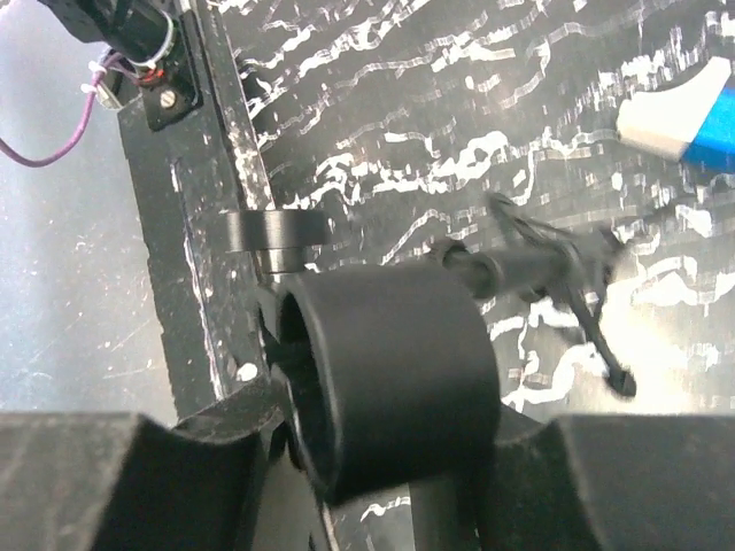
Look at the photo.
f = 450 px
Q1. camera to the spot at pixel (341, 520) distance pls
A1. approximately 348 mm

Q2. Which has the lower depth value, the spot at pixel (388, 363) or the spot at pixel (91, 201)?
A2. the spot at pixel (388, 363)

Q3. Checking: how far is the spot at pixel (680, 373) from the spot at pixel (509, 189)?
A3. approximately 164 mm

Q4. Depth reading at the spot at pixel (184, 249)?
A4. approximately 442 mm

